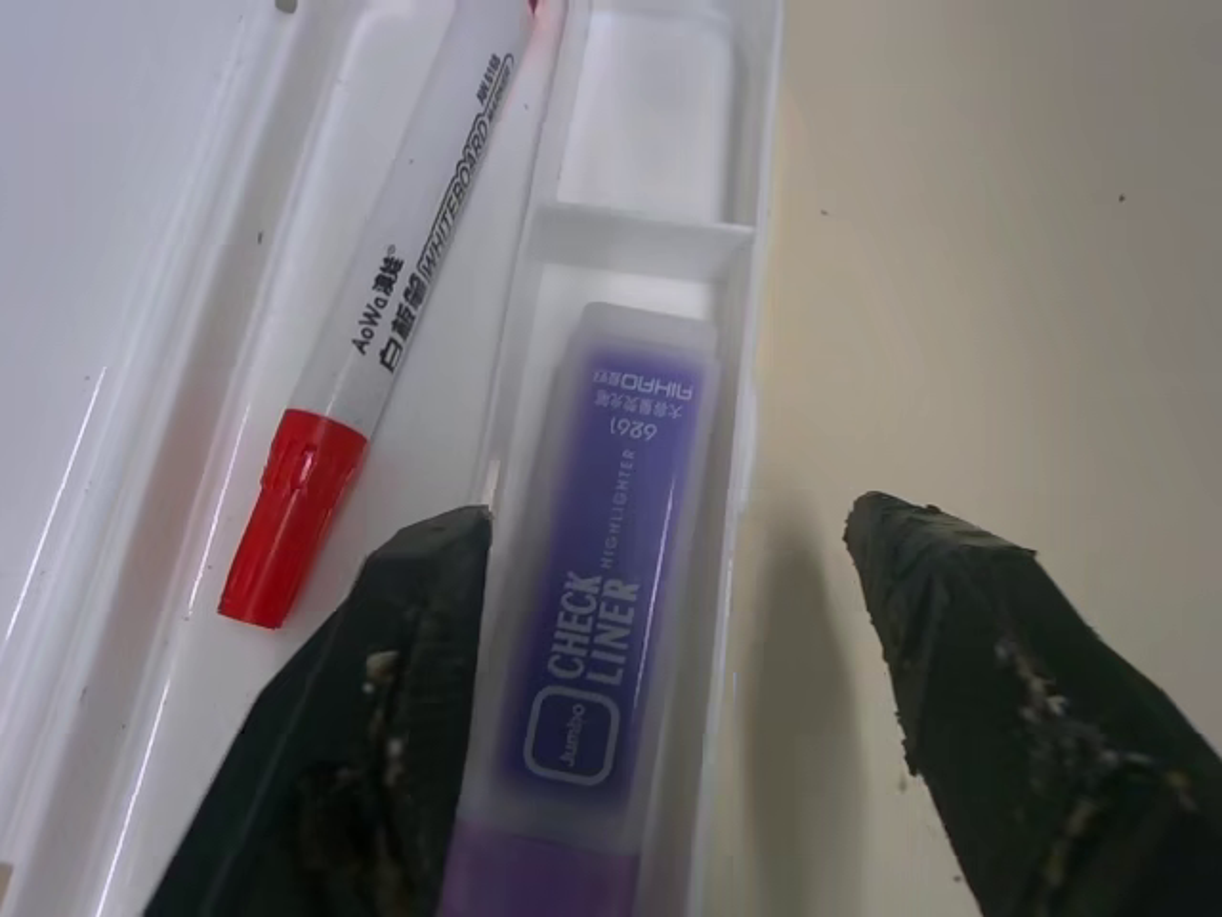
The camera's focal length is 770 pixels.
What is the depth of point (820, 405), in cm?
14.3
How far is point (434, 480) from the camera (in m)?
0.137
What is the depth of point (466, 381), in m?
0.143
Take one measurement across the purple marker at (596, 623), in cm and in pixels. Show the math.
Real span: about 2.6 cm
Edge pixels: (506, 603), (675, 641)
Apparent span = sqrt((675 - 506)^2 + (641 - 603)^2) = 173 px
